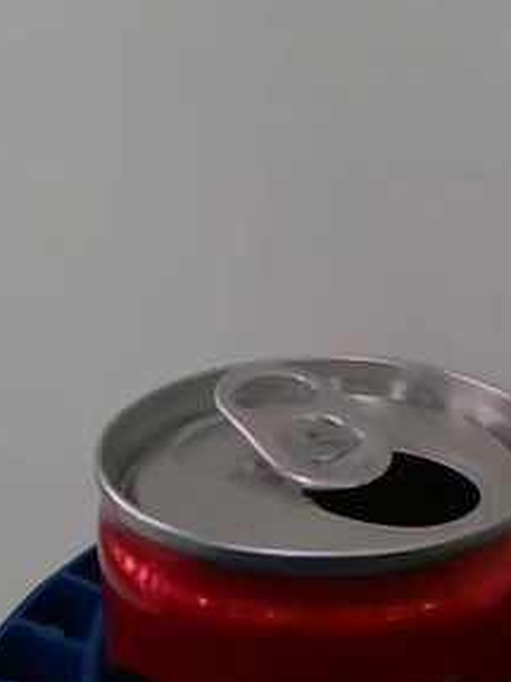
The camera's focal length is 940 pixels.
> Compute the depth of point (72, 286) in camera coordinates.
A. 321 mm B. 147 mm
A.
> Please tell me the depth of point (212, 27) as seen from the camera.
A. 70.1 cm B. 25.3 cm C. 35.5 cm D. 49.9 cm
B.
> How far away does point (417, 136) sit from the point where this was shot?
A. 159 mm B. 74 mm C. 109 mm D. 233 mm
D.
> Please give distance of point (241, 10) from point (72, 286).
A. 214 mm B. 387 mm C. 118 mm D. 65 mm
C.
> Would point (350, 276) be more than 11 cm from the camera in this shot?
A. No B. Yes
B.
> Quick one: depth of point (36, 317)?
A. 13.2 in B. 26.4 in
A.
